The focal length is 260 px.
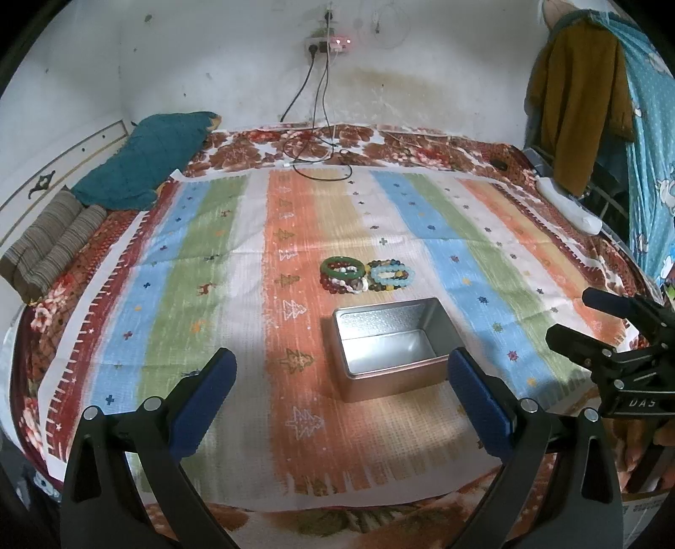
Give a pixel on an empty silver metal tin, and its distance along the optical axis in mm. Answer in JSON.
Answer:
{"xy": [390, 348], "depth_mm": 338}

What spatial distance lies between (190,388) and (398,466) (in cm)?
24.1

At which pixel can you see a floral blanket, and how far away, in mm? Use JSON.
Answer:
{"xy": [414, 148], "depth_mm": 959}

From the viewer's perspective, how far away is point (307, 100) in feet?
2.98

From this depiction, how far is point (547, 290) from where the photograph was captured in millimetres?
455

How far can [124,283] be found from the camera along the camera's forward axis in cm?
37.2

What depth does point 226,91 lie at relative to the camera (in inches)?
31.71

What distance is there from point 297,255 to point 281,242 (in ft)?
0.17

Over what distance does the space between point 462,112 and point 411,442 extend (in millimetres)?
1365

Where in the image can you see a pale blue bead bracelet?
[392,272]

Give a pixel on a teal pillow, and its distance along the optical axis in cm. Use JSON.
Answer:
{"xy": [148, 160], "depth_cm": 59.8}

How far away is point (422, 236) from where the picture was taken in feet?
1.78

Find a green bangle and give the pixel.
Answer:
(342, 269)

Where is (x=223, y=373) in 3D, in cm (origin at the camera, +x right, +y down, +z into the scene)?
(-4.9, 4.0, 9.6)

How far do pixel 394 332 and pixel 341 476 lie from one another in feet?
0.67

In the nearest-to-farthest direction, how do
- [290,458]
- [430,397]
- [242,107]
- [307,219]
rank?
[290,458]
[430,397]
[307,219]
[242,107]

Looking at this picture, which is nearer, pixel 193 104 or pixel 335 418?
pixel 335 418

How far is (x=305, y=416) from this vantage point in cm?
25.9

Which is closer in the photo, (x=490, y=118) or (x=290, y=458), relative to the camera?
(x=290, y=458)

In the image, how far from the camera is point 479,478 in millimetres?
194

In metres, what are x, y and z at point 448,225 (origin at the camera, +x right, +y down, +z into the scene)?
(0.264, -0.132, 0.596)

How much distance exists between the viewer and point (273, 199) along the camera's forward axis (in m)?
0.61

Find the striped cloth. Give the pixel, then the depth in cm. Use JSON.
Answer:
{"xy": [203, 262], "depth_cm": 43.1}
